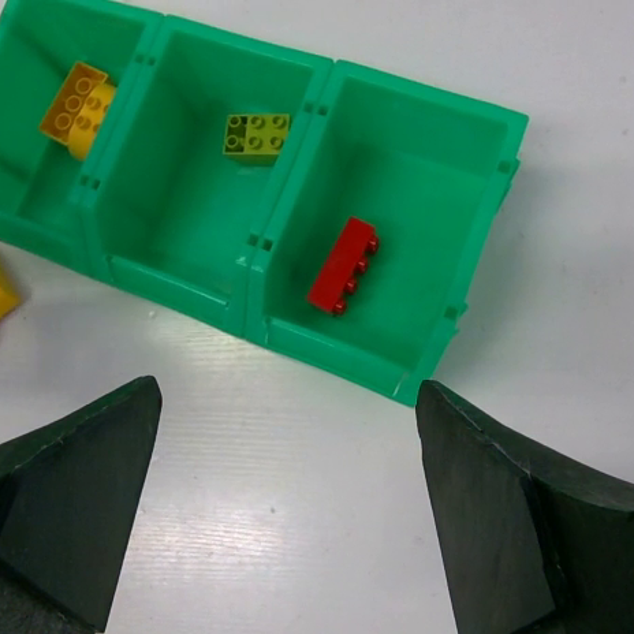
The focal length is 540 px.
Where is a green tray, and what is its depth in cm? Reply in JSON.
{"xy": [222, 239], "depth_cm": 40.0}
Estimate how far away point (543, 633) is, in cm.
7.5
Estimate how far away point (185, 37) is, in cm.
34.1
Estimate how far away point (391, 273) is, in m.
0.374
